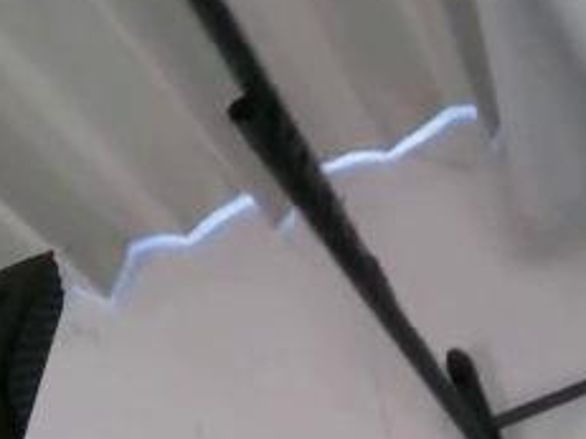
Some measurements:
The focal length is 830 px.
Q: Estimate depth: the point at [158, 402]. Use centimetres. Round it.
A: about 144 centimetres
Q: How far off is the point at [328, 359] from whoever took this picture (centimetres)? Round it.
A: about 135 centimetres
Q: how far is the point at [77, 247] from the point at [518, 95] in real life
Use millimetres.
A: about 1016 millimetres
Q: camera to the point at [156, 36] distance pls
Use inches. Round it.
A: about 51 inches
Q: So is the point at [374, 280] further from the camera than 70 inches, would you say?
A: no
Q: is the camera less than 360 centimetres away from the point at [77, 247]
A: yes
